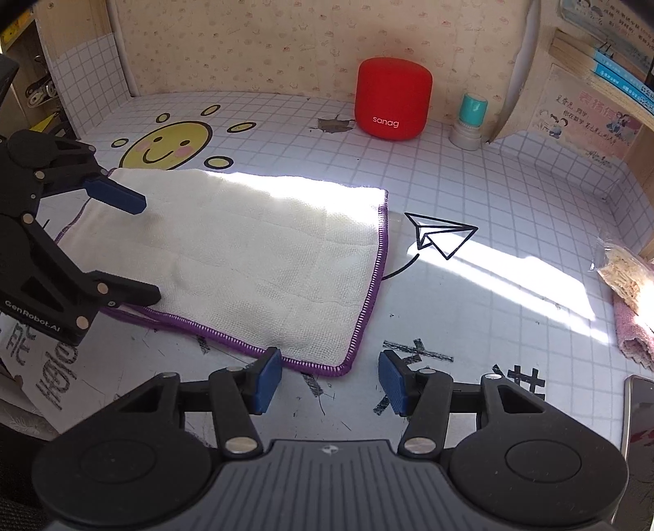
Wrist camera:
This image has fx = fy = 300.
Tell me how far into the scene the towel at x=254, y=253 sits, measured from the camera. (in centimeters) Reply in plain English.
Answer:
The distance from the camera to the towel at x=254, y=253 is 20.3 cm.
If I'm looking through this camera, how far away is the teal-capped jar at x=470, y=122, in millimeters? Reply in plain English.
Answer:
The camera is separated from the teal-capped jar at x=470, y=122 by 267 mm.
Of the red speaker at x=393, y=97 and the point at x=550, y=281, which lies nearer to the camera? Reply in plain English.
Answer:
The red speaker at x=393, y=97 and the point at x=550, y=281 differ in depth, and the closer of them is the point at x=550, y=281.
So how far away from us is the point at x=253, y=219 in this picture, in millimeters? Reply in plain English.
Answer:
In camera coordinates, the point at x=253, y=219 has a depth of 216 mm.
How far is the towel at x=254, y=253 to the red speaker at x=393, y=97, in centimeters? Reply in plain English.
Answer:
Going straight from the towel at x=254, y=253 to the red speaker at x=393, y=97 covers 19.5 cm.
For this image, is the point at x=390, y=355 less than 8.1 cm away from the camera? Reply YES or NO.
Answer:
NO
